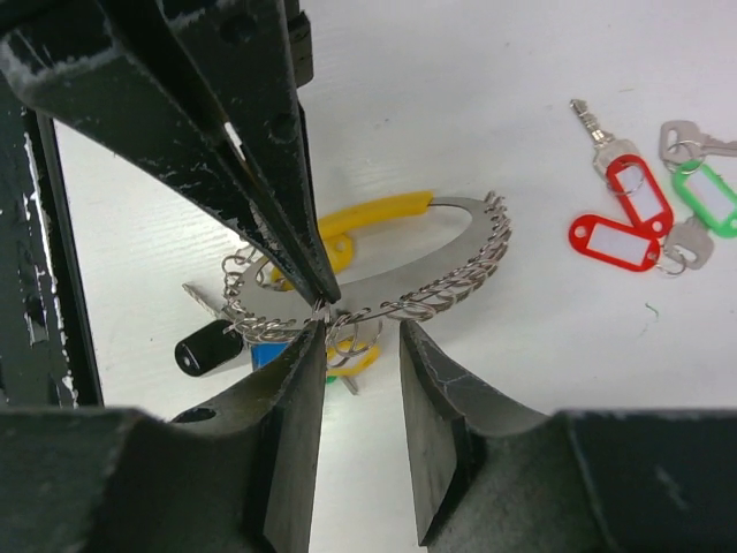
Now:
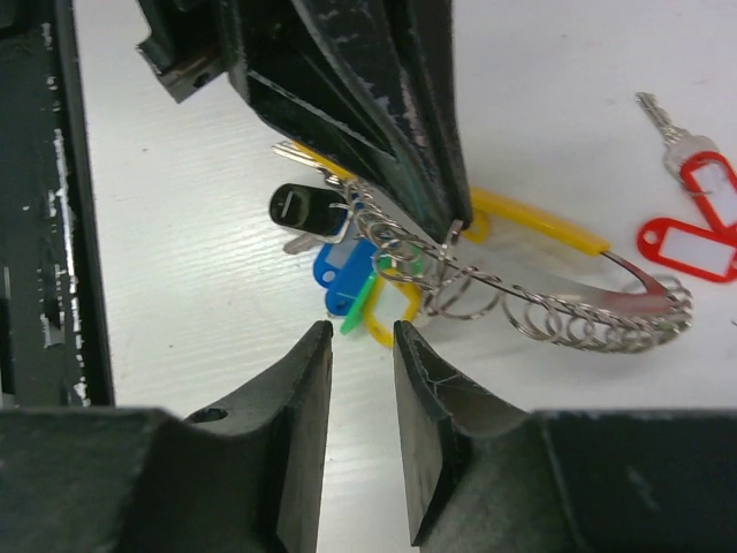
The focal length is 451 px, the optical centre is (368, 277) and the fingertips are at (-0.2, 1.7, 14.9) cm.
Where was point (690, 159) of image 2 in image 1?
[615, 161]
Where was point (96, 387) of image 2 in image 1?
[82, 380]
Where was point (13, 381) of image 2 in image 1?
[2, 377]
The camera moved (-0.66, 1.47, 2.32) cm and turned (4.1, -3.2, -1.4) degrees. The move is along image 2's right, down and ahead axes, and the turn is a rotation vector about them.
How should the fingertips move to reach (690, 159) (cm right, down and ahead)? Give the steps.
Same point in image 1: (615, 161)
Lens distortion: small
Corrected for the turn = (615, 161) rotated by (-4.1, 3.2, 1.4) degrees = (647, 198)
Parallax in x = 647 - 690 = -43 px
Pixels from centre = 647 - 368 = 279 px
Depth = (focal length * move right - pixels from centre * move ahead) / parallax = (451 * (-0.66) - 279 * 2.32) / (-43) = (-297.66 - 647.28) / (-43) = -944.94 / (-43) = 22.0 cm
Right of the camera ≈ 15.9 cm
Down from the camera ≈ -5.9 cm
Offset = (right, down, depth) - fingertips = (15.9, -5.9, 22.0) - (-0.2, 1.7, 14.9) = (16.1, -7.6, 7.1) cm
Between the fingers? no
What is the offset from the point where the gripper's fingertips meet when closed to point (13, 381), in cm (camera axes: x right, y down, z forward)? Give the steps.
Same point in image 1: (2, 377)
Lens distortion: small
Corrected for the turn = (2, 377) rotated by (-4.1, 3.2, 1.4) degrees = (34, 398)
Parallax in x = 34 - 13 = 21 px
Pixels from centre = 34 - 368 = -334 px
Depth = (focal length * move right - pixels from centre * move ahead) / parallax = (451 * (-0.66) - (-334) * 2.32) / 21 = (-297.66 - (-774.88)) / 21 = 477.22 / 21 = 22.7 cm
Right of the camera ≈ -18.1 cm
Down from the camera ≈ 5.3 cm
Offset = (right, down, depth) - fingertips = (-18.1, 5.3, 22.7) - (-0.2, 1.7, 14.9) = (-17.9, 3.6, 7.8) cm
Between the fingers? no
